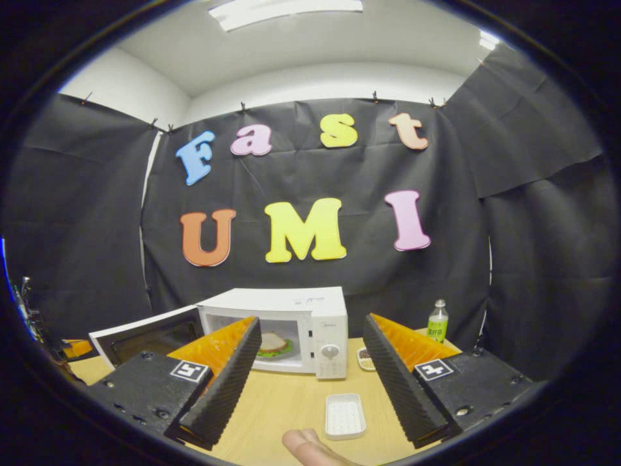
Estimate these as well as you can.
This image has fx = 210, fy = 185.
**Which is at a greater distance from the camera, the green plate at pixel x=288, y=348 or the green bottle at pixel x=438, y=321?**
green plate

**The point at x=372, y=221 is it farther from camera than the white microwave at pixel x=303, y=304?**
Yes.

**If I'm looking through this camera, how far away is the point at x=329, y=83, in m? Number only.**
1.319

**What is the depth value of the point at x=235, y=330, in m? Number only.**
0.120

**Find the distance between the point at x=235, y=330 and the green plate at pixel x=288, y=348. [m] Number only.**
0.548

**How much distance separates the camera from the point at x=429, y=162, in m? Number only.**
0.860

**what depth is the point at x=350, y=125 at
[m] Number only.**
0.966

